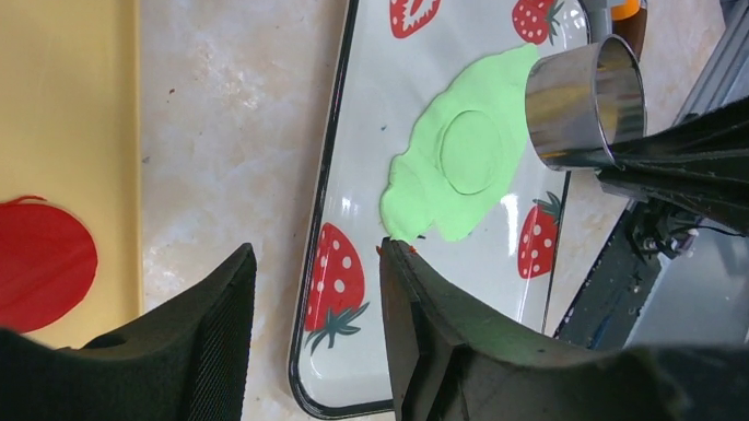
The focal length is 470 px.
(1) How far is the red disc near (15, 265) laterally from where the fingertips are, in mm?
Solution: left: 143 mm
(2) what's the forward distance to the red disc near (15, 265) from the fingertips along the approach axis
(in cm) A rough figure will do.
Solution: 3 cm
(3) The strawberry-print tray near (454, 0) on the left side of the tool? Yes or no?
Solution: no
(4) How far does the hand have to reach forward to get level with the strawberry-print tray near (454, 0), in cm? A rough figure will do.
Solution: 26 cm
